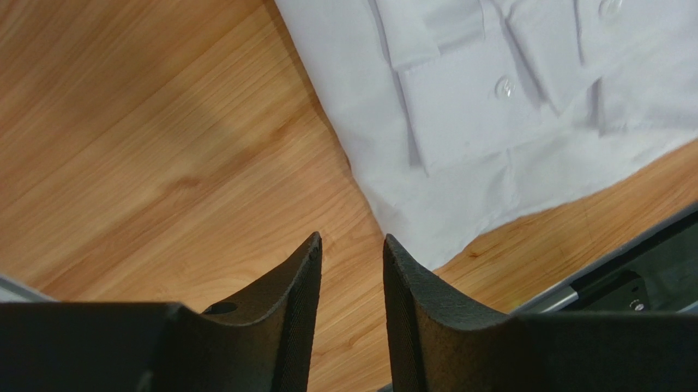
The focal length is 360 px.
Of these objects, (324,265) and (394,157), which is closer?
(394,157)

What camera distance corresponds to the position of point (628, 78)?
211 mm

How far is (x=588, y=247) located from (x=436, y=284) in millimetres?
256

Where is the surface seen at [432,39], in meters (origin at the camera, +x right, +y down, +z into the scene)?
(0.039, -0.080, 0.176)

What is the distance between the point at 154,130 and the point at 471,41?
164 mm

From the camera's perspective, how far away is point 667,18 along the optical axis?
0.643 ft

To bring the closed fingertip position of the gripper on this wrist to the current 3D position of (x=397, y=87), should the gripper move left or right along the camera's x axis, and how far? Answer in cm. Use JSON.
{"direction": "right", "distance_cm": 2.4}

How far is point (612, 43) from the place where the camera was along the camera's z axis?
197mm

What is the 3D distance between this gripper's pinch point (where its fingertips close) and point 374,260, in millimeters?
98

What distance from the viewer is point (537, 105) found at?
0.683ft

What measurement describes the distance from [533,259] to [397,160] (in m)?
0.154

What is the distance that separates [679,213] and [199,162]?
1.195ft

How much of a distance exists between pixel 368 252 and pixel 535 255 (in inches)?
5.48

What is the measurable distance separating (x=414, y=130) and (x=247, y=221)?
0.109 meters

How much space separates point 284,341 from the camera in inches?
2.44

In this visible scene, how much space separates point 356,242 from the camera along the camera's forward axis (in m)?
0.232

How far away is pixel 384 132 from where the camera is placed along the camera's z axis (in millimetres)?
196

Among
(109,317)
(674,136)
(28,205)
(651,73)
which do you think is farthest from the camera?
(674,136)

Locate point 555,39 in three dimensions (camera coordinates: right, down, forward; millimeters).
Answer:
(109, -86, 189)

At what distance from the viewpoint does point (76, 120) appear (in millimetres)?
161

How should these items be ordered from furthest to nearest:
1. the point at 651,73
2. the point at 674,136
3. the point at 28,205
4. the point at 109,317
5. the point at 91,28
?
1. the point at 674,136
2. the point at 651,73
3. the point at 28,205
4. the point at 91,28
5. the point at 109,317

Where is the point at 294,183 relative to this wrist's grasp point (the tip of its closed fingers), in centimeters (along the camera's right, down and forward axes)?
(-3.3, -2.8, 5.2)

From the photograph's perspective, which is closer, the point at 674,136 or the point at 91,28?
the point at 91,28

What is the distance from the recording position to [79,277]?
204 mm

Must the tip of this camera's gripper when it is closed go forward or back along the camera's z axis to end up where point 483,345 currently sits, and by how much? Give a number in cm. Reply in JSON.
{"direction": "back", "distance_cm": 10.9}

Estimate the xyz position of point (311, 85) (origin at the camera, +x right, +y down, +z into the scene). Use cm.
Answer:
(-2.1, -5.7, 17.6)
